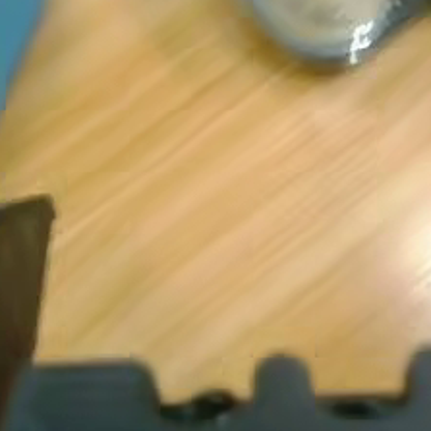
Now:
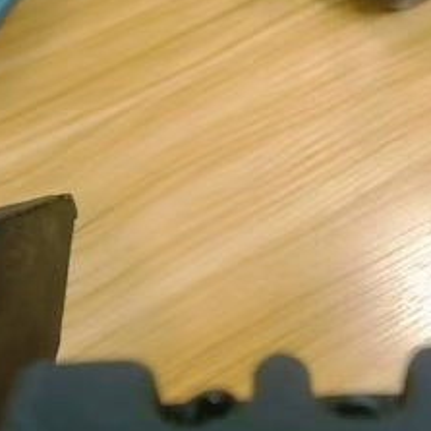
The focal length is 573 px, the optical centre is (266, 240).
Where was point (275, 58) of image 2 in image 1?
[240, 137]
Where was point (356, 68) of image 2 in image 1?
[320, 132]
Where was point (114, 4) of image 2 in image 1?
[80, 115]
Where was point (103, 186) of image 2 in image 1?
[95, 290]
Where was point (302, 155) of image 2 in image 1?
[280, 226]
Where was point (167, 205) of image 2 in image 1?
[158, 298]
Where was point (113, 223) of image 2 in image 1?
[109, 324]
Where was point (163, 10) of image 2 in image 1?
[126, 112]
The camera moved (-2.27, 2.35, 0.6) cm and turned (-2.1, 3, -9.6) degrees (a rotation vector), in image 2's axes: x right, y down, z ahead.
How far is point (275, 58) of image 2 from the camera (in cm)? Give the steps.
In image 1: (240, 137)
Lens distortion: small
Corrected for the turn = (240, 137) rotated by (2.1, -3, 9.6) degrees = (229, 109)
Disparity in y = 109 - 58 = 51 px
Pixels from centre = 109 - 240 = -131 px
Depth = (focal length · move down - pixels from centre · move ahead) / disparity = (573 · 2.35 - (-131) · 0.6) / 51 = (1346.55 - (-78.6)) / 51 = 1425.15 / 51 = 27.9 cm
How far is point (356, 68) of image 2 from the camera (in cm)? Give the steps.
In image 1: (320, 132)
Lens distortion: small
Corrected for the turn = (320, 132) rotated by (2.1, -3, 9.6) degrees = (309, 119)
Disparity in y = 119 - 68 = 51 px
Pixels from centre = 119 - 240 = -121 px
Depth = (focal length · move down - pixels from centre · move ahead) / disparity = (573 · 2.35 - (-121) · 0.6) / 51 = (1346.55 - (-72.6)) / 51 = 1419.15 / 51 = 27.8 cm
